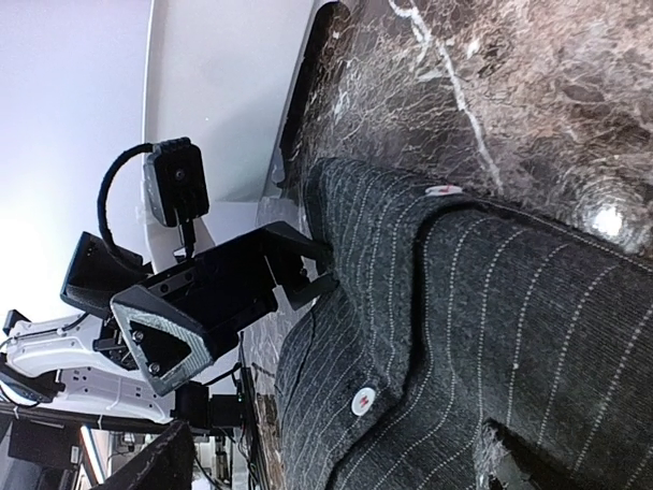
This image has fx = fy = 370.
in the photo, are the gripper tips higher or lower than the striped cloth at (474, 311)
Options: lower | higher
lower
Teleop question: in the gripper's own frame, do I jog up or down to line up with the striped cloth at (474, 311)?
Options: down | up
up
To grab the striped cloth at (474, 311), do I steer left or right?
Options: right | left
right
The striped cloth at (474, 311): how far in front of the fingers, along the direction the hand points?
0.014 m.
